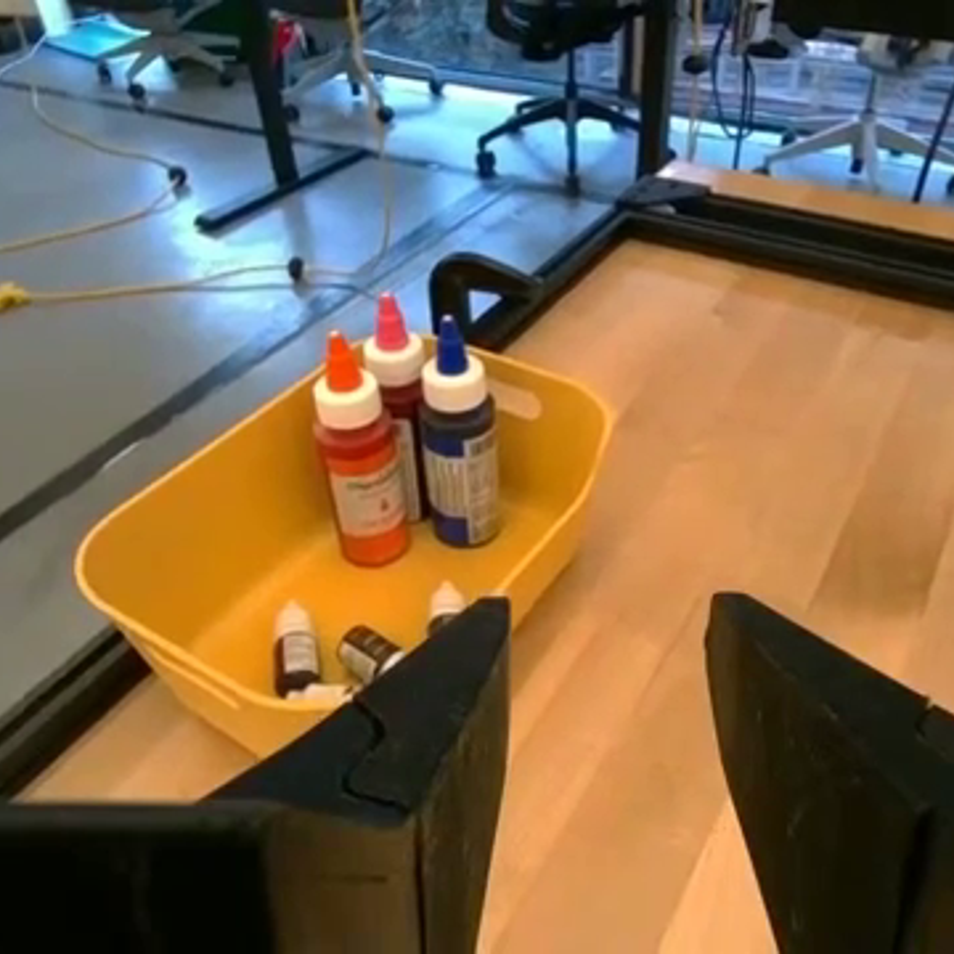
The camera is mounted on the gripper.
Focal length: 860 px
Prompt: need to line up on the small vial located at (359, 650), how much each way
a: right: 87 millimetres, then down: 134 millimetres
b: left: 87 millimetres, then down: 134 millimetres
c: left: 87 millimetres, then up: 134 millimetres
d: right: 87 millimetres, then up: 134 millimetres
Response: b

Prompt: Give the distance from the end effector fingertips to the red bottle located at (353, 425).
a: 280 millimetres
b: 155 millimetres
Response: a

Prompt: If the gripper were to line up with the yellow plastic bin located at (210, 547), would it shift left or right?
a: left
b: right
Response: a

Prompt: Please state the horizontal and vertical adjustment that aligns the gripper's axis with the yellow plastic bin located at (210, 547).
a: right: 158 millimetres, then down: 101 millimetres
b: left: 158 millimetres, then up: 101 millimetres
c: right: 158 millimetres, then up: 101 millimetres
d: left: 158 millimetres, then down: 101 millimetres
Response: d

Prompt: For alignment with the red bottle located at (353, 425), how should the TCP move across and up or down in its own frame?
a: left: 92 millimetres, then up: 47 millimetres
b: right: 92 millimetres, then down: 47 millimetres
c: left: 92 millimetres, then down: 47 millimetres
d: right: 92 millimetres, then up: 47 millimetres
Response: c

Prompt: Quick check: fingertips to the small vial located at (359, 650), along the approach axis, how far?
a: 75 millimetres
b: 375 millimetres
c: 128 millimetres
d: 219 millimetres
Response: d

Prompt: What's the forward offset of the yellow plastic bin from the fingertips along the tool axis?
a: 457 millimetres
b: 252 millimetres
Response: b

